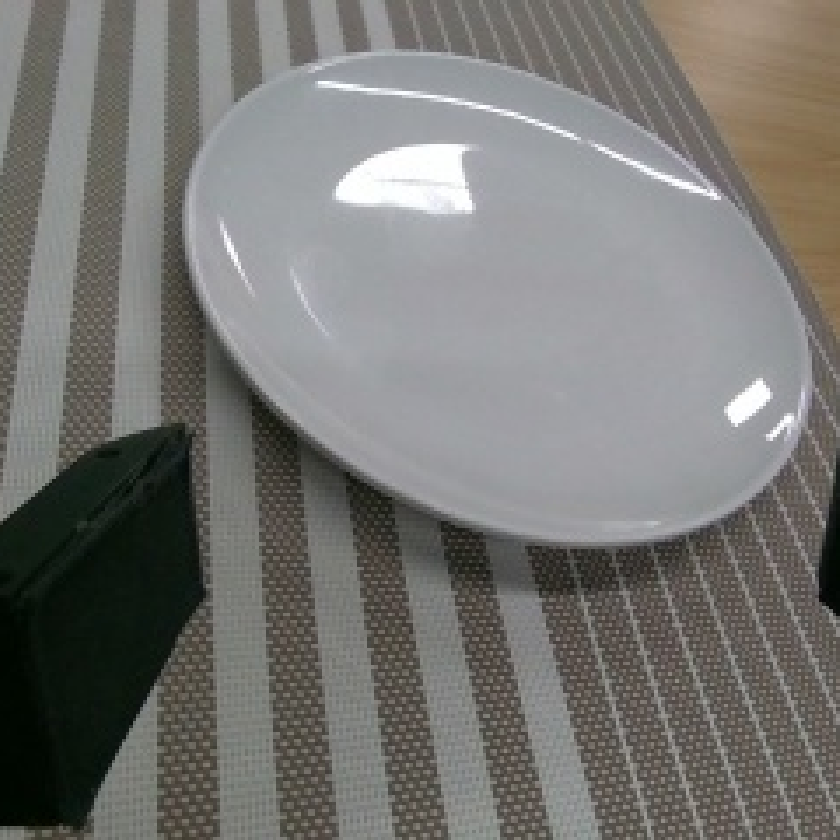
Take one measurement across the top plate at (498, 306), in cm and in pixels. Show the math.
Real size ≈ 19.3 cm
Opposite edges: (201, 151), (793, 447)
Size in the image = √((793 - 201)² + (447 - 151)²) = 662 px
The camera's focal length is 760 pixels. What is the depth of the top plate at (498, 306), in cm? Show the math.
Depth = focal length · real size / size in the image = 760 · 19.3 / 662 = 22.2 cm
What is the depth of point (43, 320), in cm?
19.6
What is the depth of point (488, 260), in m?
0.256
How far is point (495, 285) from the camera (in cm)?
25.0
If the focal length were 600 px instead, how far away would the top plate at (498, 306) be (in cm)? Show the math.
Depth = focal length · real size / size in the image = 600 · 19.3 / 662 = 17.5 cm
